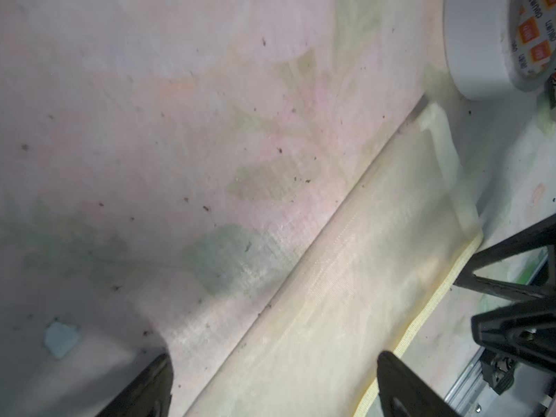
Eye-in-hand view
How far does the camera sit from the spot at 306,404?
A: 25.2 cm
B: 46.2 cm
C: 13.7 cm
C
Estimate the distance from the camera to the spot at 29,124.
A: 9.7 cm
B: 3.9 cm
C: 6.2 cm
C
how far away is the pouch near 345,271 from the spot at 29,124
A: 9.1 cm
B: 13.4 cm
B
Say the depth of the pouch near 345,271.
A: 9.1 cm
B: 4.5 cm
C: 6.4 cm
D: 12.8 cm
D
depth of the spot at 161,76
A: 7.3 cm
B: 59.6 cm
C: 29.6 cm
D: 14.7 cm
A
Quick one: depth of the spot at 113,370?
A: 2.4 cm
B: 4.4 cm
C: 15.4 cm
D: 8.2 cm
D
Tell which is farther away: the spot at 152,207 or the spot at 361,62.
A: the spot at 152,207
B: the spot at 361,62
B
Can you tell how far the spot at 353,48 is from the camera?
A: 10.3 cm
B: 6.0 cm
A
